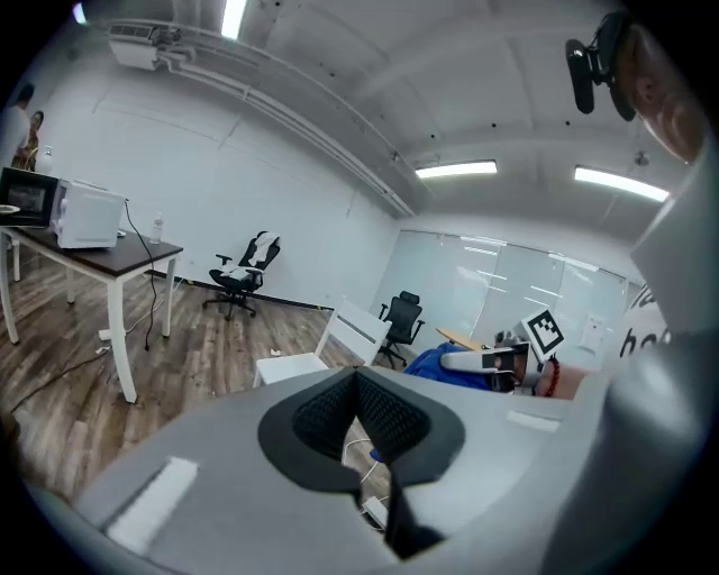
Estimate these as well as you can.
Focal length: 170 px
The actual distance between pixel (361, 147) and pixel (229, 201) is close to 2.44 metres.
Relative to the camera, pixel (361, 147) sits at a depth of 2.64 metres.
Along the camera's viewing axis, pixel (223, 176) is 1.82 metres out.
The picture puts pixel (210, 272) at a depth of 1.64 metres.
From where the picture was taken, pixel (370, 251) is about 3.88 metres away.
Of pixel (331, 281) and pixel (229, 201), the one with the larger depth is pixel (331, 281).
